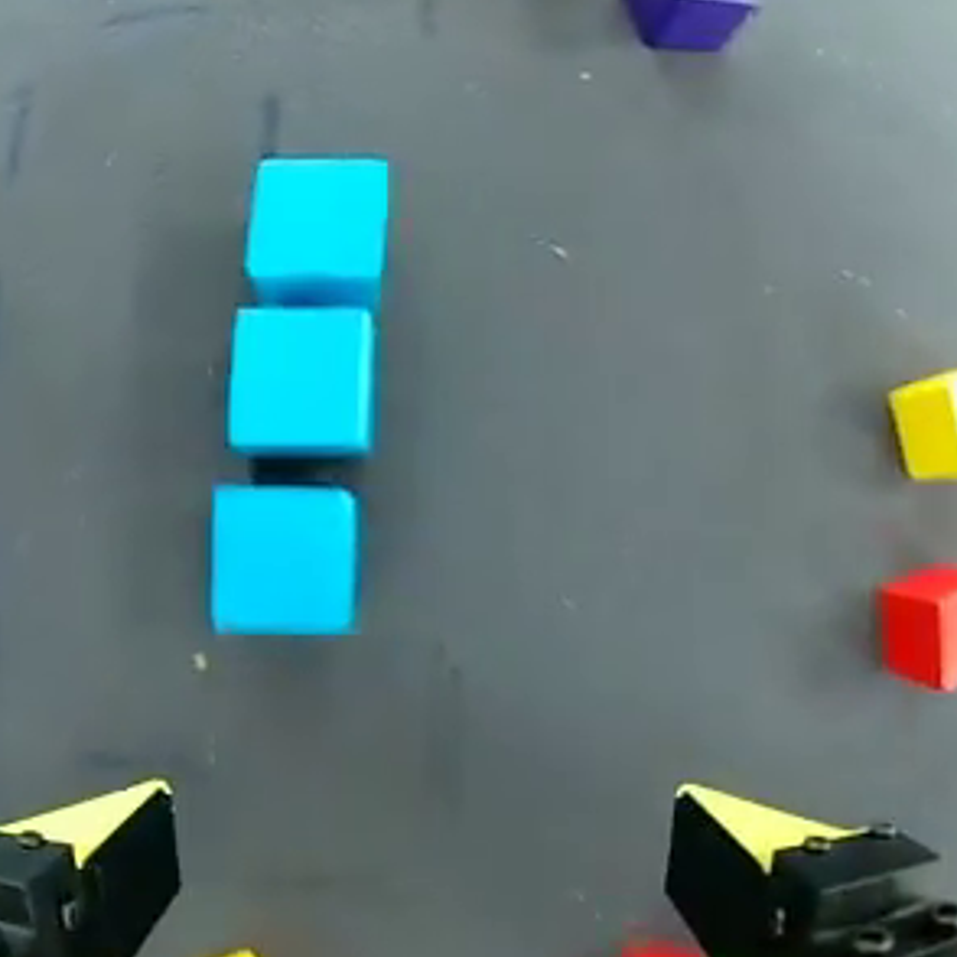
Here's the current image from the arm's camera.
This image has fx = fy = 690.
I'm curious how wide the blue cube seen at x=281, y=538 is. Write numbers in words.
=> thirty-one millimetres
